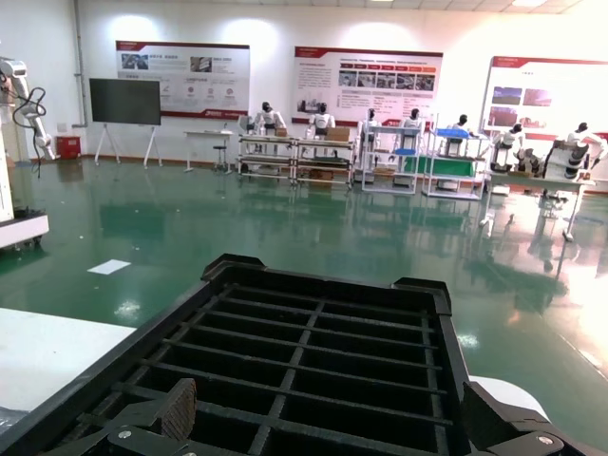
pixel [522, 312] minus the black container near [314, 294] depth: 1.83 m
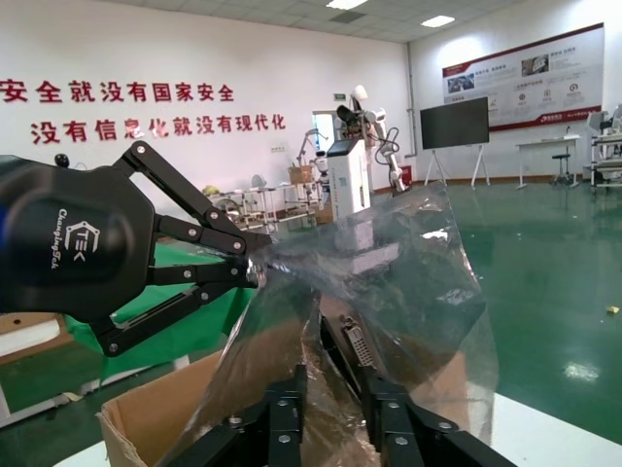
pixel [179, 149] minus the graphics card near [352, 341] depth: 5.39 m
